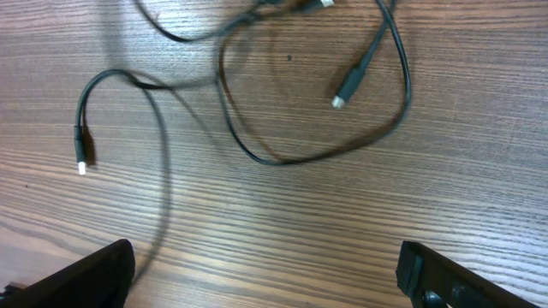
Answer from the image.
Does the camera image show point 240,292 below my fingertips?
Yes
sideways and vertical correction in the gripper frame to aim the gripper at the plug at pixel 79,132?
19.1 centimeters to the left, 2.2 centimeters down
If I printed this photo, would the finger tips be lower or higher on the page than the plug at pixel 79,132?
Lower
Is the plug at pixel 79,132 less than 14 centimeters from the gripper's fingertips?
No
